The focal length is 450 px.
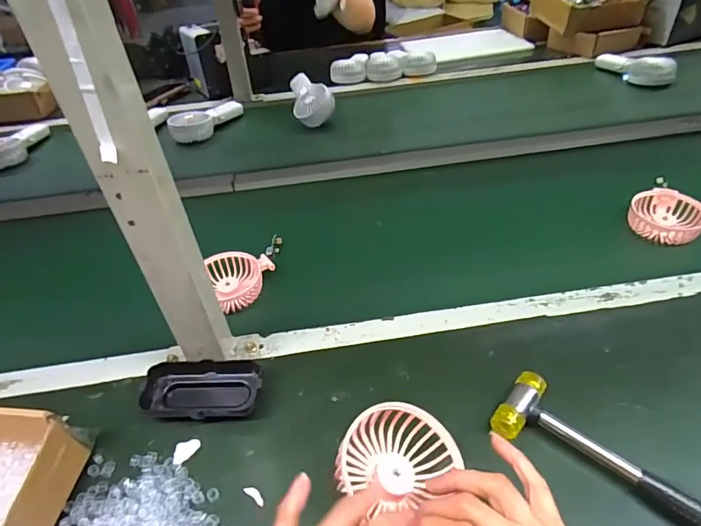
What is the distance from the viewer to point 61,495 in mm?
366

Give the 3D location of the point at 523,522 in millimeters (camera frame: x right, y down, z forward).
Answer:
(103, 155, 272)

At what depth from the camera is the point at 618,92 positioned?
1.050m

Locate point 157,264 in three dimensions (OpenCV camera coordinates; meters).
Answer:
(-0.162, 0.001, 0.379)

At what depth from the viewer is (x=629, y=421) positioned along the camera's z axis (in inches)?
15.44

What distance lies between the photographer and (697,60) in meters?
1.021

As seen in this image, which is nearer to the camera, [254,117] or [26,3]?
[26,3]

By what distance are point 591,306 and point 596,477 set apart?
0.201m

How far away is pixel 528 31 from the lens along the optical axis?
48.14 inches

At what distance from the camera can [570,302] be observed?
0.513 metres

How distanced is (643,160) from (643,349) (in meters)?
0.576

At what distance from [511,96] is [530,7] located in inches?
12.18

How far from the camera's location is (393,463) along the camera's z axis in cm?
32.6

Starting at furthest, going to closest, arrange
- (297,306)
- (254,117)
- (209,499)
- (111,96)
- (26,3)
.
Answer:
(254,117) → (297,306) → (209,499) → (111,96) → (26,3)

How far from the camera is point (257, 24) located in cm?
111.4

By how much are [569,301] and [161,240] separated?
0.433 m

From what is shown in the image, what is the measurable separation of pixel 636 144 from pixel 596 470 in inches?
28.64

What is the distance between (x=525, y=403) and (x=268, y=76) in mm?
1029

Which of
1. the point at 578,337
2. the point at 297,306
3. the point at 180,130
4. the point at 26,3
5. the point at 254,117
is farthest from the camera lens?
the point at 254,117

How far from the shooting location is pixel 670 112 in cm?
102.5

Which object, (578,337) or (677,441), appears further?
(578,337)

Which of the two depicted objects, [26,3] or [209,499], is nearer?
[26,3]

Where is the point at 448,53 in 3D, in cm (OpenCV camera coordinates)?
(26.9, -57.3, 124.4)
